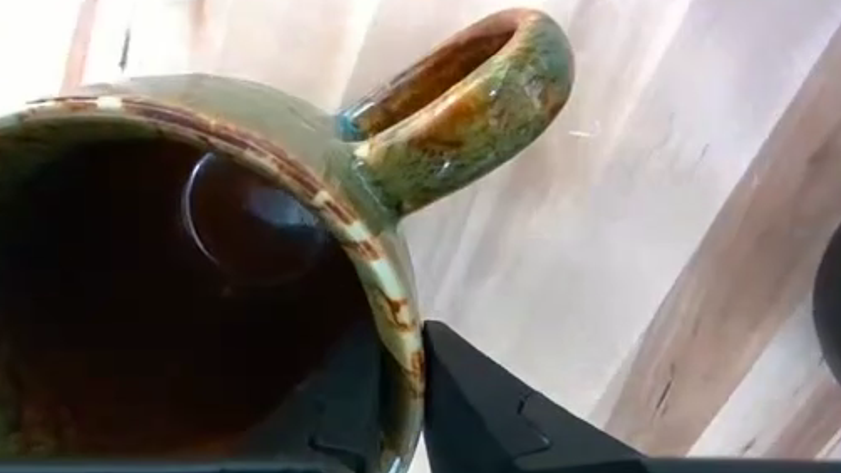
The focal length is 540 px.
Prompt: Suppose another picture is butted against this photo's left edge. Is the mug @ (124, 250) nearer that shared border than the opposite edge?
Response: yes

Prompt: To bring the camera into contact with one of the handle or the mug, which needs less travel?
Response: the handle

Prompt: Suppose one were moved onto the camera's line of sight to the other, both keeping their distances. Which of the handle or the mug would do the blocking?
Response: the handle

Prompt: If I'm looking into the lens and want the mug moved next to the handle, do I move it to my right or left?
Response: left

